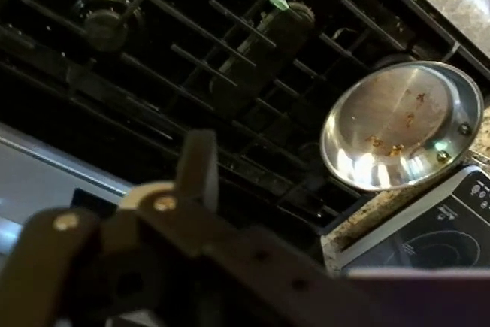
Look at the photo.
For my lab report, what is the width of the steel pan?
268 millimetres.

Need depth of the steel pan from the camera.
937 millimetres.

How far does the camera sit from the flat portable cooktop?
1137 millimetres.

